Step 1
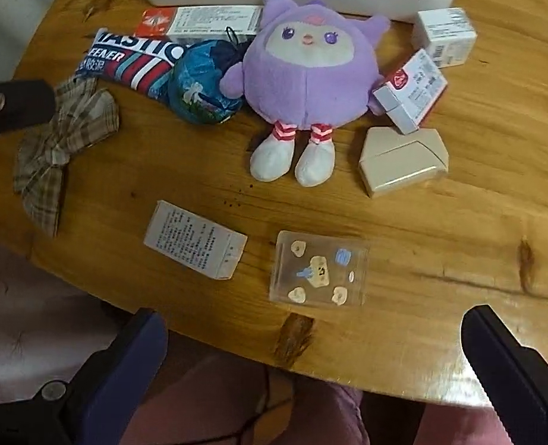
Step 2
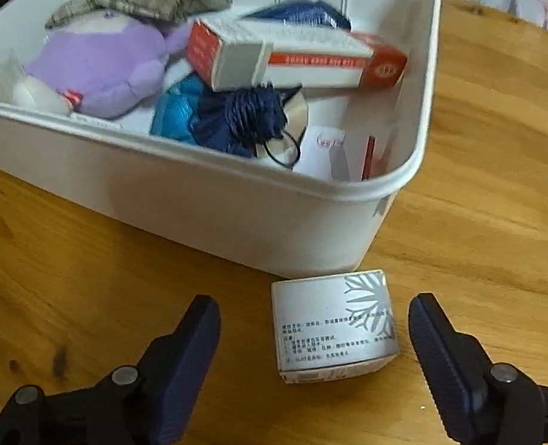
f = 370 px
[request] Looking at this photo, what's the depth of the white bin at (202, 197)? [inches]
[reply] about 4.7 inches
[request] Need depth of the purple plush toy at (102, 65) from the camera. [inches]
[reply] about 7.3 inches
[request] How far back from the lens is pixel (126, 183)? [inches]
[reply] about 5.3 inches
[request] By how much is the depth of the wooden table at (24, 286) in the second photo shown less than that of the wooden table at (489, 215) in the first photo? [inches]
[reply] 2.4 inches
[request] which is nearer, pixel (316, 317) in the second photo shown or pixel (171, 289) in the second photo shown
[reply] pixel (316, 317) in the second photo shown
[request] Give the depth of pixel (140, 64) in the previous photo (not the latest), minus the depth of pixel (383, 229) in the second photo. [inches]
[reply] 4.1 inches
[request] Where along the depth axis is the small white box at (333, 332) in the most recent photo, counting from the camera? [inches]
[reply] about 4.6 inches
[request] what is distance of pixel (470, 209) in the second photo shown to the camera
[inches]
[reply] about 7.0 inches
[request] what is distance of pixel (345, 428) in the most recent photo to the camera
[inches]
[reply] about 5.2 inches
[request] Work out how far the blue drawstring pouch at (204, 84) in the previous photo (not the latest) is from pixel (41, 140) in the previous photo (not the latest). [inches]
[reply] about 7.5 inches
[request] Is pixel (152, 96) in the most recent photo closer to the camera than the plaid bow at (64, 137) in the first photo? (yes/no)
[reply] yes
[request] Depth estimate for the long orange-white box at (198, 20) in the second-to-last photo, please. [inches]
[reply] about 10.8 inches
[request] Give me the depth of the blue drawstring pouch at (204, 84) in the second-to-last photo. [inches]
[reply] about 10.0 inches
